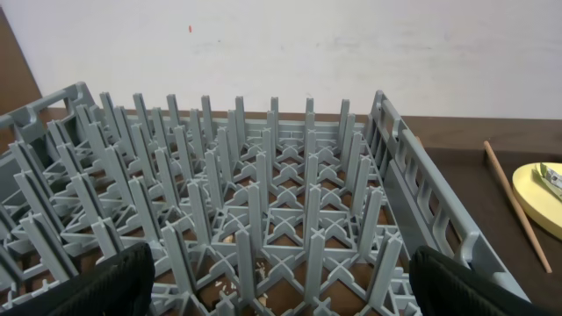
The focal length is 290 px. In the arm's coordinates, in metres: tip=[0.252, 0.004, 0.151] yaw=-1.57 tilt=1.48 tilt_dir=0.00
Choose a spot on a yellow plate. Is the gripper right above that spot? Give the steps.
Yellow plate: pixel (541, 204)
Going straight down, the gripper lands: below the image
Error right in the image ≈ 0.323 m
Error up in the image ≈ 0.209 m
Image right, in the arm's axes = (cos(yaw), sin(yaw)) = (cos(-1.57), sin(-1.57)) = (0.001, -1.000)
Image up, in the arm's axes = (-sin(yaw), cos(yaw)) = (1.000, 0.001)
Move = error right * image right + error up * image up = 0.323 * (0.001, -1.000) + 0.209 * (1.000, 0.001) = (0.209, -0.323) m
Goal = tip + move = (0.252, 0.004) + (0.209, -0.323) = (0.461, -0.319) m
Length of the move = sqrt(0.209^2 + (-0.323)^2) = 0.385 m
Lined up (within 0.02 m)? 0.385 >= 0.02, so no
